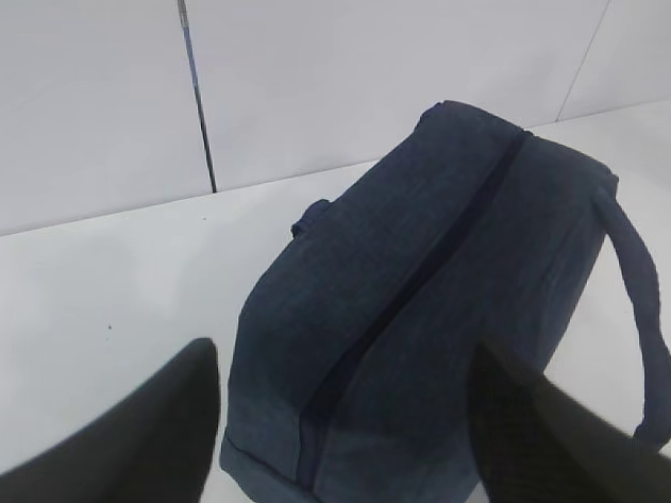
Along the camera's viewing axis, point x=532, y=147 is 24.6 cm out.
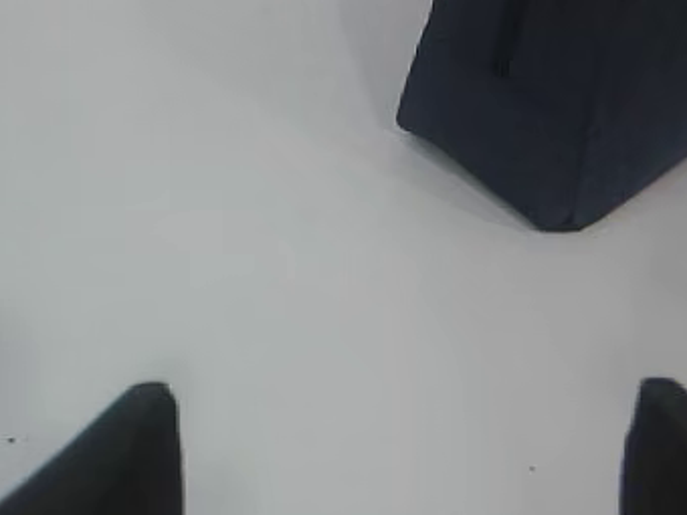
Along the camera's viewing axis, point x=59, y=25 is 55.4 cm out.
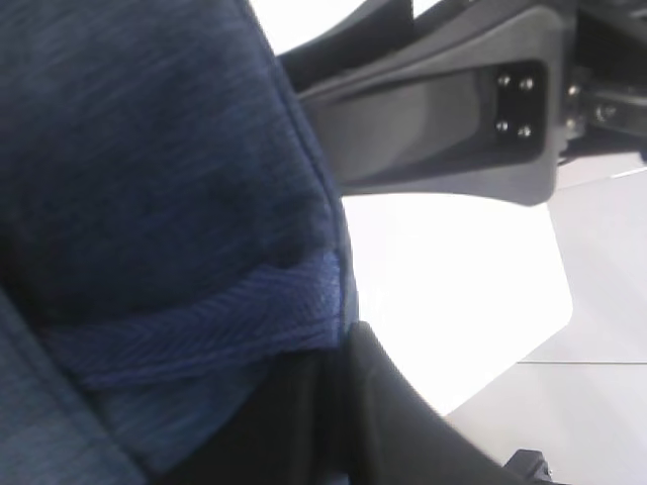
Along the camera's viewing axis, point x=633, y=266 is 87.1 cm out.
